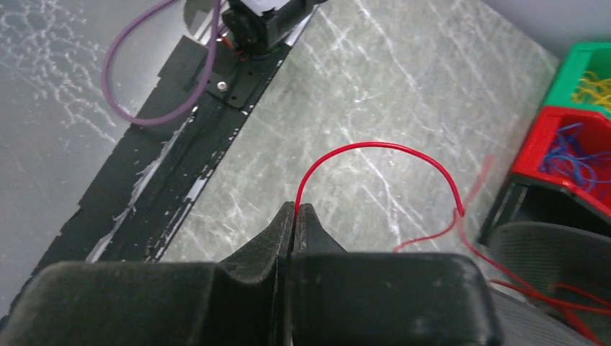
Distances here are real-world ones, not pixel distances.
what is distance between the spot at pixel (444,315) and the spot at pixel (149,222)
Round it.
43 centimeters.
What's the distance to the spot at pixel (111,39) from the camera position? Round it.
40 centimeters.
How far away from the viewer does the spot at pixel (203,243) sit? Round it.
41 centimeters.
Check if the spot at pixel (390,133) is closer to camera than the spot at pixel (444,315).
No.
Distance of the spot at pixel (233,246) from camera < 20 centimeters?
No.
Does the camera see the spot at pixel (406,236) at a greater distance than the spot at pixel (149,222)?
Yes.
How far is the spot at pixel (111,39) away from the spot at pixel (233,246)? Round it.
31 centimeters.
